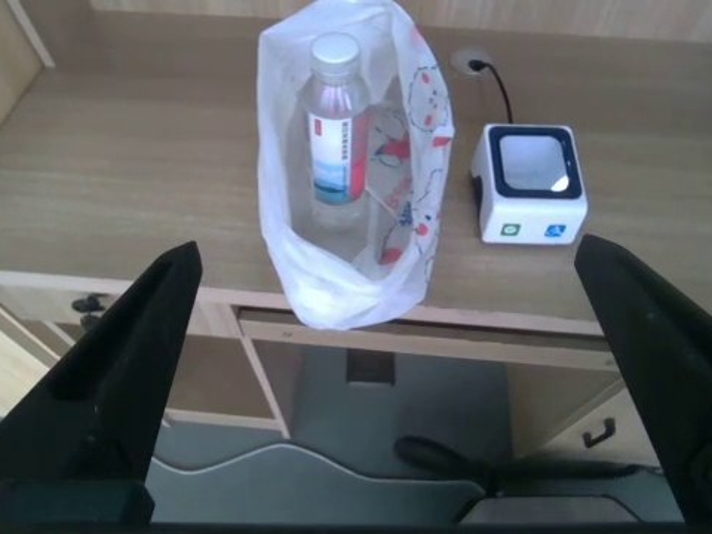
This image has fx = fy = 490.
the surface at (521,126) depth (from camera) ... 511 millimeters
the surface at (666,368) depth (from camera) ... 95 millimeters
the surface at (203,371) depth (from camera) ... 1016 millimeters
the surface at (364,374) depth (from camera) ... 1146 millimeters
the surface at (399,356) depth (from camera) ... 1184 millimeters
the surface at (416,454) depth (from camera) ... 1047 millimeters
